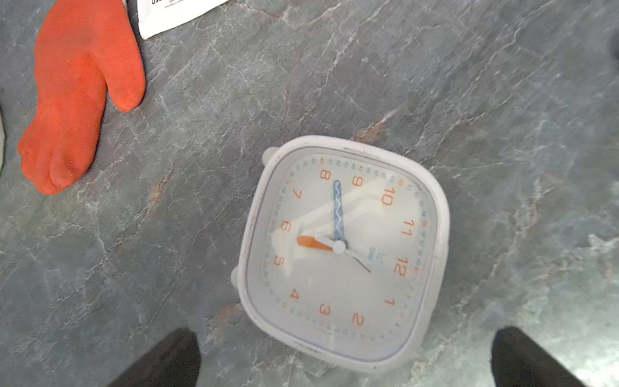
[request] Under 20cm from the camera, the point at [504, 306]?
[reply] yes
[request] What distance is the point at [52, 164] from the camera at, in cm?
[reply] 26.0cm
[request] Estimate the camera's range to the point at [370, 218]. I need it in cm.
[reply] 14.1cm
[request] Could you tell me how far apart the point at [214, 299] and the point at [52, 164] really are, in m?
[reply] 0.166m
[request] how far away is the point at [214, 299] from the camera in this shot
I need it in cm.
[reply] 21.8cm
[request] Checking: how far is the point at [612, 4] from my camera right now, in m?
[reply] 0.131m
